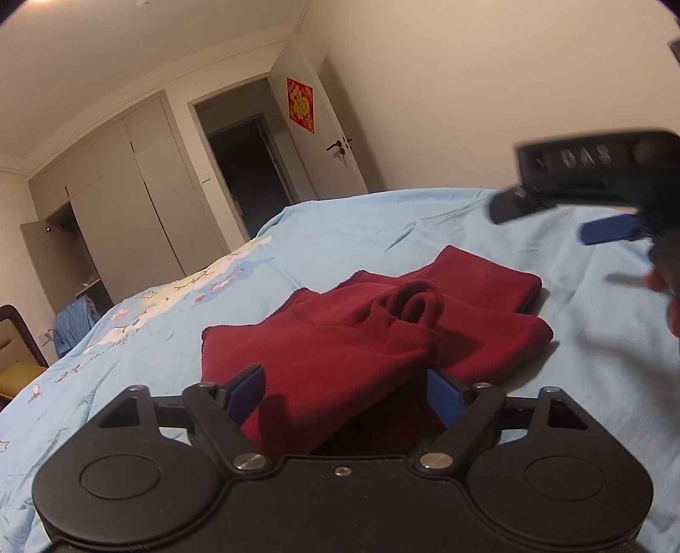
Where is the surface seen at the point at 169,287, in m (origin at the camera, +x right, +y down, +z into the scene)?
(-0.937, -0.037, 1.500)

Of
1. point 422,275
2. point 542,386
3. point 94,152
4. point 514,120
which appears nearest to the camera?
point 542,386

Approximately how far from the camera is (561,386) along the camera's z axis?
0.515 feet

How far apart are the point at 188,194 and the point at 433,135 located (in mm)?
2165

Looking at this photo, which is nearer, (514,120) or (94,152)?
(514,120)

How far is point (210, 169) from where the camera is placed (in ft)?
8.564

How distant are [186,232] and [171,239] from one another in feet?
0.533

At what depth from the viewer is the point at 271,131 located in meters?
3.792

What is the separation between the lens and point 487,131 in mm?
1443

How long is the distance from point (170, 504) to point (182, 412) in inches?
1.64

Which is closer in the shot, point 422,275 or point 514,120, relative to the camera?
point 422,275

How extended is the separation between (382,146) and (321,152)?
50.8cm

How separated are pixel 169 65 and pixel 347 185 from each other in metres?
2.289

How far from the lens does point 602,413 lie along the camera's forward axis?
0.418ft

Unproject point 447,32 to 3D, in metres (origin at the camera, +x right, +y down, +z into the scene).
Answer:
(0.539, -1.399, 1.206)

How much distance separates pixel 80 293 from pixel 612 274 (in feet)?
12.014

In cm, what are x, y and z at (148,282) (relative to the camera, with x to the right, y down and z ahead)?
(-186.8, -11.3, 257.9)

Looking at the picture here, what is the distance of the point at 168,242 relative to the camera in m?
2.594

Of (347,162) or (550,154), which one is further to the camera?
(347,162)

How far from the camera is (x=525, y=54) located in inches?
36.60

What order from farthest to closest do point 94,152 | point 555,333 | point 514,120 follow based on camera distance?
point 94,152 → point 514,120 → point 555,333

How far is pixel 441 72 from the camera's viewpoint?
1.439 metres

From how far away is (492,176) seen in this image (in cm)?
159.0
